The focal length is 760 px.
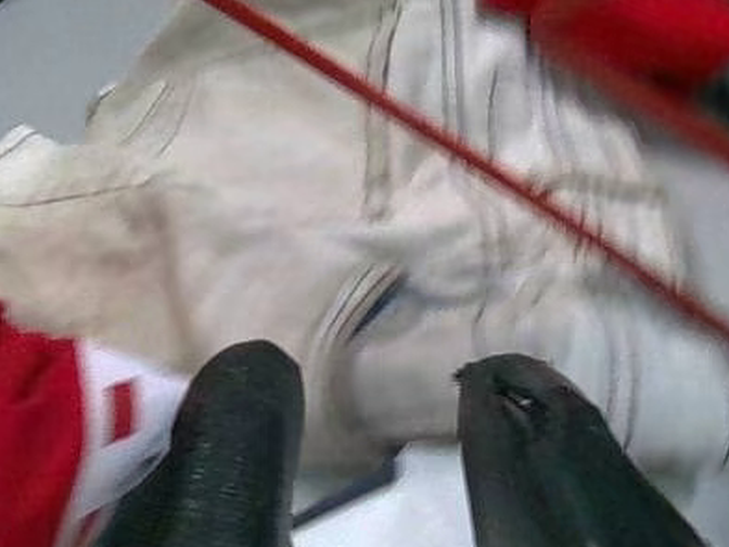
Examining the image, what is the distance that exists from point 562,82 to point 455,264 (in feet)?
0.481

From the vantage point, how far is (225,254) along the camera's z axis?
0.968 feet

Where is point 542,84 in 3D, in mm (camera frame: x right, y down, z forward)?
(87, -92, 382)

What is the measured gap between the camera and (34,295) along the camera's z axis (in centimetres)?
35.5

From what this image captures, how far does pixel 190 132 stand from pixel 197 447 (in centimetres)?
35.0

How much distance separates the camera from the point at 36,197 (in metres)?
0.414

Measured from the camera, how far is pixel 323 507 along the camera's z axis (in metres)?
0.233

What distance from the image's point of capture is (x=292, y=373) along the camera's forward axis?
9.2 centimetres

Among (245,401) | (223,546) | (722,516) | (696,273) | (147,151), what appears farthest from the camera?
(147,151)

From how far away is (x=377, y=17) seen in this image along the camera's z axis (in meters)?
0.409

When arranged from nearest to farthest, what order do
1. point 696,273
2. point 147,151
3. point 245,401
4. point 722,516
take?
point 245,401
point 722,516
point 696,273
point 147,151

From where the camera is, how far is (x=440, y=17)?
15.58 inches

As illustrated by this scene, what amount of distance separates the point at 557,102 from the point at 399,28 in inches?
3.51

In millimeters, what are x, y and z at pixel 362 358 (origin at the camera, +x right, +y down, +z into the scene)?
(-1, 28, 244)

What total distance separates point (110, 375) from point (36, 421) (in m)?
0.031

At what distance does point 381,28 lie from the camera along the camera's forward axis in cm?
40.2

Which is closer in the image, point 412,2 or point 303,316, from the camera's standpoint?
point 303,316

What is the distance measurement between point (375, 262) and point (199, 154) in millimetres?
150

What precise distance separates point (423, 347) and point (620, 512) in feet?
0.564

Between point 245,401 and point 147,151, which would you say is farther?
point 147,151

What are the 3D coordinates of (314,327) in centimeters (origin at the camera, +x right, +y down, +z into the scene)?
(-1.7, 1.9, 25.4)

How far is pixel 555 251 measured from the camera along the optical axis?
0.276 m

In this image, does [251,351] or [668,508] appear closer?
[668,508]
